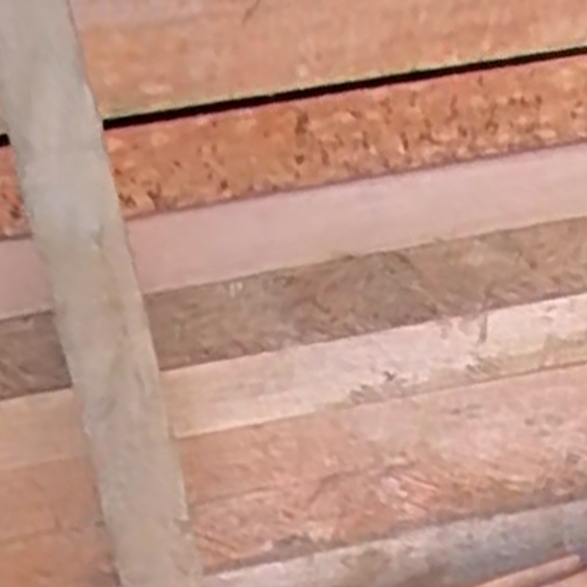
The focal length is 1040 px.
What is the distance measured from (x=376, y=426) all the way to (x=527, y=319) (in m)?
0.133

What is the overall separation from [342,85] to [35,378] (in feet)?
0.948

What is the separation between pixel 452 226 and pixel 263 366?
16.3cm

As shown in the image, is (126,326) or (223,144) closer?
(126,326)

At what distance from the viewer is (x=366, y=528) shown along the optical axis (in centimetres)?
75.9

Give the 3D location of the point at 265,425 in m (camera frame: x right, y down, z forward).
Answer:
(-0.019, 0.094, 0.745)

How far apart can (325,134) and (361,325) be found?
0.135 metres

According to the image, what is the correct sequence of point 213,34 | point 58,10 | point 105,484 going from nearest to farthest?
point 58,10 → point 105,484 → point 213,34

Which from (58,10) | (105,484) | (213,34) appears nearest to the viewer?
(58,10)

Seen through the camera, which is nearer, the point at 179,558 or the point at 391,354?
the point at 179,558

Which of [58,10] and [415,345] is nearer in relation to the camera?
[58,10]

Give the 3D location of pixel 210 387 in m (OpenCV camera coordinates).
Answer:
(-0.057, 0.066, 0.734)

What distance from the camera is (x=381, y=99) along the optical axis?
68.9cm

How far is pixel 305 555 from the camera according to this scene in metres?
0.759

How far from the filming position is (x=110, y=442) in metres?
0.616

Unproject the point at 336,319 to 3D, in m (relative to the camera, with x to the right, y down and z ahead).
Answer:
(0.030, 0.018, 0.731)

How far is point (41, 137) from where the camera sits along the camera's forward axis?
1.849ft

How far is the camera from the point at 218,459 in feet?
2.455

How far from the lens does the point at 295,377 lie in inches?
29.05

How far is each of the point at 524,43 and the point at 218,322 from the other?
27.9 centimetres

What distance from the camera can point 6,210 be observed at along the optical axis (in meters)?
0.693

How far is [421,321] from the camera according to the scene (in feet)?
2.400

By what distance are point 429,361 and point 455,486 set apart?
9.9cm
